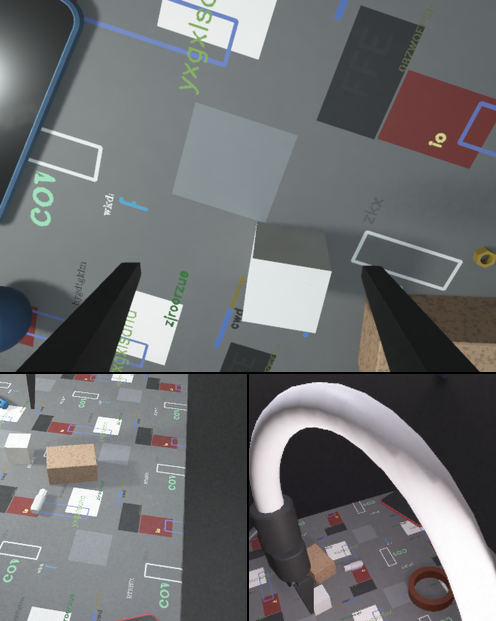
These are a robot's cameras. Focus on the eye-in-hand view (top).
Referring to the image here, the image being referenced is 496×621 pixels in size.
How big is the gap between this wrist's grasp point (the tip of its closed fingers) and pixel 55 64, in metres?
0.140

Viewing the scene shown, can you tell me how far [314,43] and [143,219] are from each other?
13.5 centimetres

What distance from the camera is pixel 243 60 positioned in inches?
7.87

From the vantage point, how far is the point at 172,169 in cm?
22.5

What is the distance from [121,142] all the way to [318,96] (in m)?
0.107

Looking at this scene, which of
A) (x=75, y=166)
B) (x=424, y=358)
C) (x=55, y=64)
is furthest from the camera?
(x=75, y=166)

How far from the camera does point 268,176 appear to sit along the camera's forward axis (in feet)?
0.729

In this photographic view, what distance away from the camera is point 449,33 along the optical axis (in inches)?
7.41

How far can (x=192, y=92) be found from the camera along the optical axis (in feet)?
0.682

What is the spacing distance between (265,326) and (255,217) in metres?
0.078

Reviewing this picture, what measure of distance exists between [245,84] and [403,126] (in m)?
0.082

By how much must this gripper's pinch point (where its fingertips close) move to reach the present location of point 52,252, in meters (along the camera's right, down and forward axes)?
(-0.122, 0.010, 0.099)

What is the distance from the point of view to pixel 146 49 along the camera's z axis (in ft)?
0.661

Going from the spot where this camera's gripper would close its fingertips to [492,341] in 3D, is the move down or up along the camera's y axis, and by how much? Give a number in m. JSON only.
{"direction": "down", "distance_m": 0.047}

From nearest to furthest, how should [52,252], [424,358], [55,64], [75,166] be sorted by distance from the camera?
1. [424,358]
2. [55,64]
3. [75,166]
4. [52,252]

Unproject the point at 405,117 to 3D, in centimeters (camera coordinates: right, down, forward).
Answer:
(7.9, -3.4, 20.4)

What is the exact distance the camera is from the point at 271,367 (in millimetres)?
274

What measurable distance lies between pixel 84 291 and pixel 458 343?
219mm

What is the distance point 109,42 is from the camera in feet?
0.662

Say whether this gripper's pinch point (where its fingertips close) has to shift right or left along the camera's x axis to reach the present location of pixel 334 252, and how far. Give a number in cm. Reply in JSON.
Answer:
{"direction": "right", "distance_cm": 4.9}

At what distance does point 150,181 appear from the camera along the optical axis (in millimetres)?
229

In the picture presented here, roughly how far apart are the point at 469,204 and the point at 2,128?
0.824 feet

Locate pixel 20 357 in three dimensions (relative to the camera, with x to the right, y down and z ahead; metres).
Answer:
(-0.161, 0.122, 0.289)

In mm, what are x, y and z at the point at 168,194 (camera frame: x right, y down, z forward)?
(-45, 5, 231)

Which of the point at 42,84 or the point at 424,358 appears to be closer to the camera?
the point at 424,358

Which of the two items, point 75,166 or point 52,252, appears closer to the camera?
point 75,166
